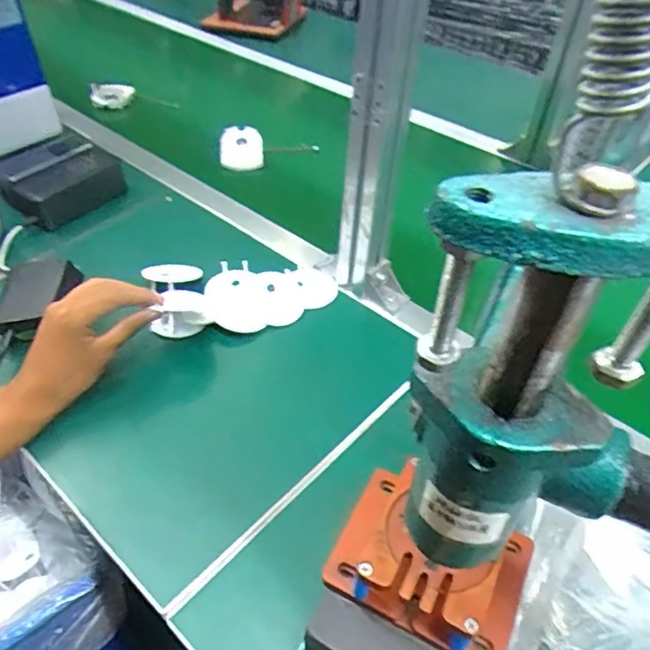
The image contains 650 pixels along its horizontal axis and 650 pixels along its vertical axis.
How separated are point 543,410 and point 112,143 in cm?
73.6

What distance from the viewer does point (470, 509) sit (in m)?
0.21

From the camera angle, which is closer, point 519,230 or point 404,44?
point 519,230

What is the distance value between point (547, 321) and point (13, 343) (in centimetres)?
51.6

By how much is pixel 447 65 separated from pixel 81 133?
51.0 centimetres

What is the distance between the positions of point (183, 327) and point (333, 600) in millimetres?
301

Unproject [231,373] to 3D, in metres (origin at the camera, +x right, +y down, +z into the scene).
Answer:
(-0.096, 0.050, 0.572)

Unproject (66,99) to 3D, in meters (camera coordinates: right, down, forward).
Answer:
(-0.390, -0.342, 0.843)

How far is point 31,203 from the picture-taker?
65.3cm

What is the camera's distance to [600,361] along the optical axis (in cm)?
17.6

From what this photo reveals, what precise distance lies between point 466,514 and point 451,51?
41.3cm

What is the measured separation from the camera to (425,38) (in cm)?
44.8

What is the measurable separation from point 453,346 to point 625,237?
6.2cm

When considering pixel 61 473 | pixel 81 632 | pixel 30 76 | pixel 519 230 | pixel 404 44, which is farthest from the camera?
pixel 30 76

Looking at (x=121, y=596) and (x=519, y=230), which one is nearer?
(x=519, y=230)

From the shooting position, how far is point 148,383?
1.754ft

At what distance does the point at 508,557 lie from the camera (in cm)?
34.8

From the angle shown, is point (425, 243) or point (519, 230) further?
point (425, 243)

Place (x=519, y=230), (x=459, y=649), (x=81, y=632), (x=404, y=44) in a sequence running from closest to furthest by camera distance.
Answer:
(x=519, y=230) → (x=459, y=649) → (x=404, y=44) → (x=81, y=632)

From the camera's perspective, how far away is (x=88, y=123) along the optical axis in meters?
0.76

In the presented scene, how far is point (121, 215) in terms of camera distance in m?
0.67

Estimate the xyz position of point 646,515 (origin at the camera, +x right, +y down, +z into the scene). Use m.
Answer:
(0.120, 0.072, 0.209)

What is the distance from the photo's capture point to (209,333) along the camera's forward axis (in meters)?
0.56
